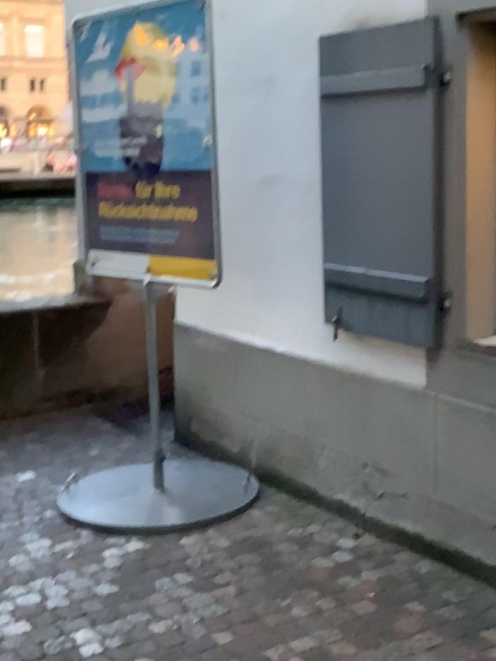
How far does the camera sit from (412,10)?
12.2ft

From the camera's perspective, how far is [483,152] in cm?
371

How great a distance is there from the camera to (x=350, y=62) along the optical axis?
13.0ft

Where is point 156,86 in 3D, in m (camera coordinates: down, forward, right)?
(-1.09, 4.45, -0.41)

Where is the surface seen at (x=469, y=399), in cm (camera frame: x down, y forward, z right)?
(25, 375, 81)

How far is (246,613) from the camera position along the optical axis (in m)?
3.54

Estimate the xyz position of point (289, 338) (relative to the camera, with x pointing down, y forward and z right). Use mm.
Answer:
(34, 4703, 190)

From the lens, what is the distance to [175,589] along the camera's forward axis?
377cm

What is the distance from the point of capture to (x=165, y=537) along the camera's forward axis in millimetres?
4330

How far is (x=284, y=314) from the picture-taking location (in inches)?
187

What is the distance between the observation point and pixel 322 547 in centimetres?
415

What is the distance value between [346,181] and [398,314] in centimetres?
59

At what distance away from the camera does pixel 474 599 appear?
3.65m
